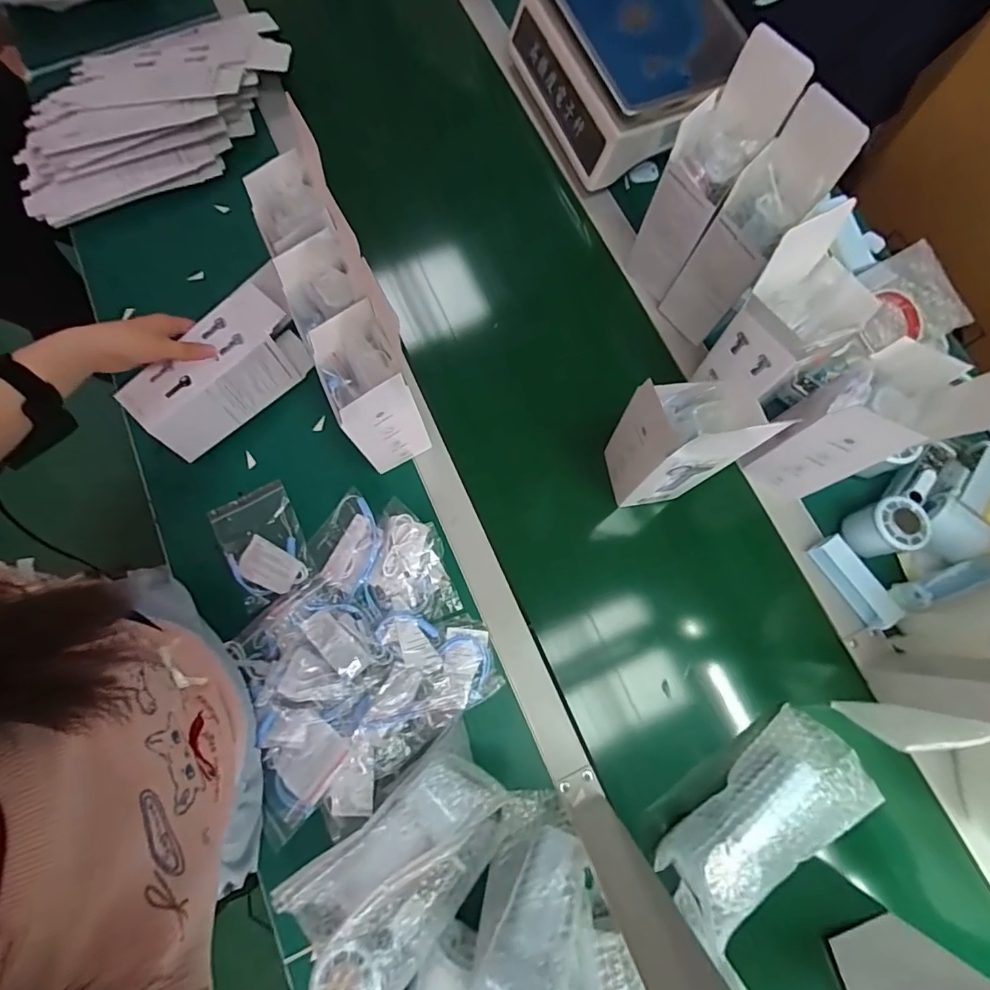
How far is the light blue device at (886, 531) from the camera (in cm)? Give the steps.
Opposite edges: (840, 533), (929, 519)
Actual size ~ 9.7 cm
Size in pixels = sqrt((929 - 840)**2 + (533 - 519)**2) = 90 px
Focal length ~ 500 px
Distance from the camera = focal length * actual size / size in pixels = 500 * 9.7 / 90 = 53.9 cm
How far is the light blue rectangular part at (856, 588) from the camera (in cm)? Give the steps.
Opposite edges: (821, 540), (893, 627)
Actual size ~ 12.1 cm
Size in pixels = sqrt((893 - 821)**2 + (627 - 540)**2) = 113 px
Distance from the camera = focal length * actual size / size in pixels = 500 * 12.1 / 113 = 53.5 cm
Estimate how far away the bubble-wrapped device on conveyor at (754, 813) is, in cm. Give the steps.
Opposite edges: (688, 893), (848, 743)
Actual size ~ 20.6 cm
Size in pixels = sqrt((848 - 688)**2 + (893 - 743)**2) = 219 px
Distance from the camera = focal length * actual size / size in pixels = 500 * 20.6 / 219 = 47.0 cm
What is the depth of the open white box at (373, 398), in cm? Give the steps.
Opposite edges: (333, 316), (400, 464)
Actual size ~ 16.5 cm
Size in pixels = sqrt((400 - 333)**2 + (464 - 316)**2) = 162 px
Distance from the camera = focal length * actual size / size in pixels = 500 * 16.5 / 162 = 50.9 cm
